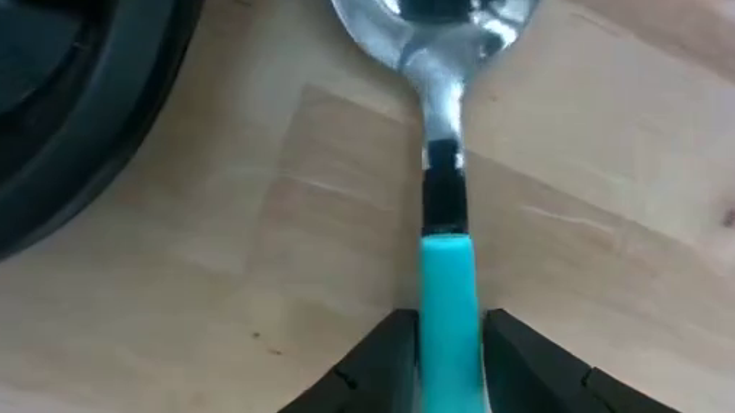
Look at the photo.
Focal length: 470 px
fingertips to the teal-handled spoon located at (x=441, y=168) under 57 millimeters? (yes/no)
yes

